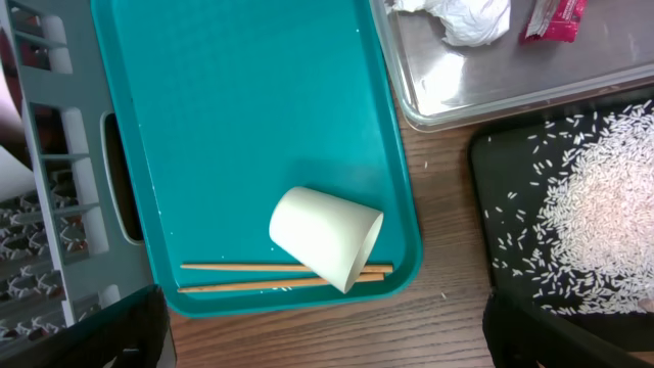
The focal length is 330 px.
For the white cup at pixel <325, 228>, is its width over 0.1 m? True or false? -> False.
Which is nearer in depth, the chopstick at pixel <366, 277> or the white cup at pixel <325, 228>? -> white cup
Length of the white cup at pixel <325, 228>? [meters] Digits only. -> 0.098
